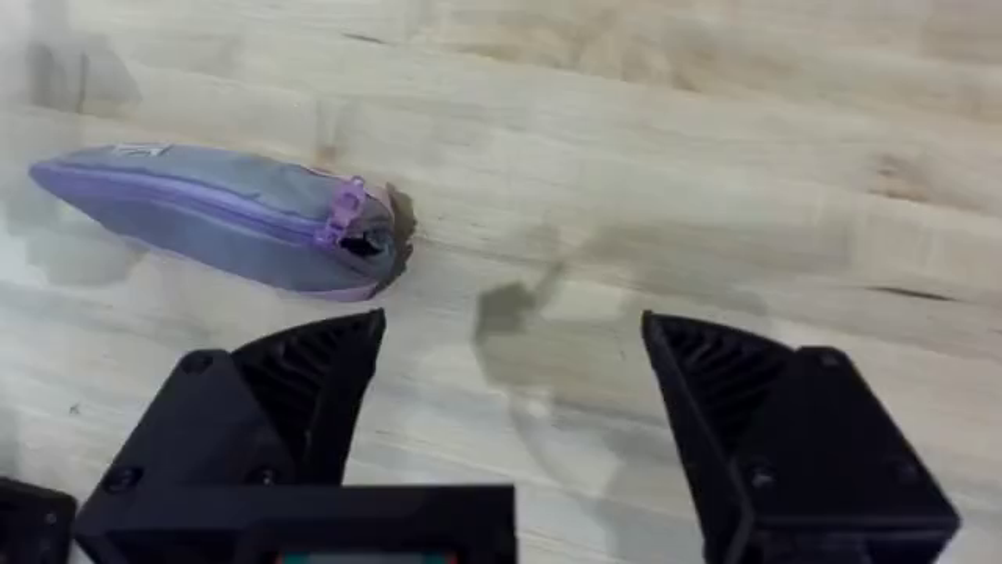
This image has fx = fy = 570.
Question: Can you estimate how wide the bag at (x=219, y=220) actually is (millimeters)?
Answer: 73 millimeters.

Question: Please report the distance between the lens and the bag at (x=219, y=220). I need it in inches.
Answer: 13 inches.

